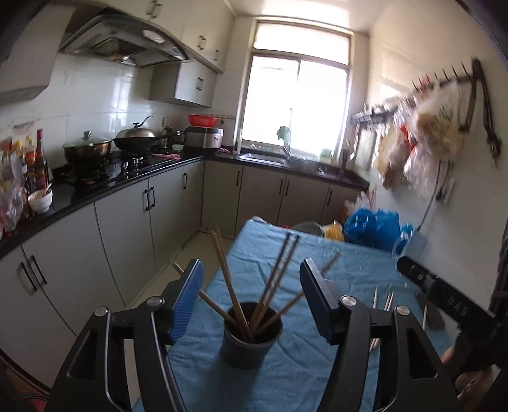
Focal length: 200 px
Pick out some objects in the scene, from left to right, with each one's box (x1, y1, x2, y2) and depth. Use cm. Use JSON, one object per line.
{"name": "cooking pot", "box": [114, 116, 167, 151], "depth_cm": 99.1}
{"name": "wooden chopstick", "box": [172, 262, 237, 327], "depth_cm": 20.4}
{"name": "rice cooker", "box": [184, 126, 223, 149], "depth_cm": 156.3}
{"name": "wooden chopstick", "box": [212, 232, 253, 343], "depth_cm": 24.3}
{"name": "dark gray cup", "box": [220, 302, 283, 369], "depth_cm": 21.9}
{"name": "blue plastic bag", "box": [343, 209, 412, 252], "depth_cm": 78.2}
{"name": "wooden chopstick", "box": [369, 292, 394, 352], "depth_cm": 28.9}

